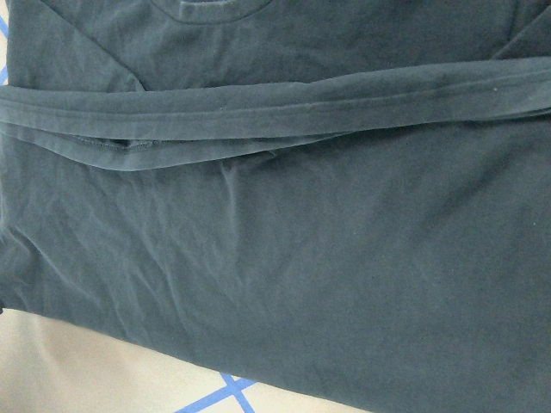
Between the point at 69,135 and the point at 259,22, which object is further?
the point at 69,135

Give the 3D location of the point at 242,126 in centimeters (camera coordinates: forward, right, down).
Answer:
(31.3, -2.7, -6.2)

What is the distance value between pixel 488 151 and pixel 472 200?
3.4 centimetres

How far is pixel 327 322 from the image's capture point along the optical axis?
320 millimetres

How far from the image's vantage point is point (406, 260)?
29.0 centimetres

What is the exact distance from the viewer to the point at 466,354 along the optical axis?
28.2cm

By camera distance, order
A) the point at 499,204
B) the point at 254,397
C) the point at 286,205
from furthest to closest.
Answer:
1. the point at 254,397
2. the point at 286,205
3. the point at 499,204

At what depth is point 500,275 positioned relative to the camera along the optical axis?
0.881 ft

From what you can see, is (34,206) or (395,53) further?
(34,206)

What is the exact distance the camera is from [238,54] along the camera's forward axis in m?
0.309

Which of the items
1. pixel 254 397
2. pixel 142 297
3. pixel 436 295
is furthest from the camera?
pixel 142 297

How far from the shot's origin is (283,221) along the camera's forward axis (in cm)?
32.1

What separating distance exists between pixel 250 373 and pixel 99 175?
0.233 metres

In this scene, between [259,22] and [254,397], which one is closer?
[259,22]

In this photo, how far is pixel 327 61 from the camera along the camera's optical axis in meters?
0.288

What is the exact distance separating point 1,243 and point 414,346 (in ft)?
1.476

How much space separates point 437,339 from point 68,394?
411mm

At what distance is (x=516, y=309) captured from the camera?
10.51 inches

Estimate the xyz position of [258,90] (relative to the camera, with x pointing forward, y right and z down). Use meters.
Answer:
(0.306, -0.014, -0.088)

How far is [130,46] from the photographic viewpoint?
34.4 cm

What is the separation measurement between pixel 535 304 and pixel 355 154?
0.510 ft

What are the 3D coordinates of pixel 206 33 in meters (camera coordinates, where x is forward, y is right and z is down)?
(0.315, -0.056, -0.136)

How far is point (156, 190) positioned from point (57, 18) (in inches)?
7.36
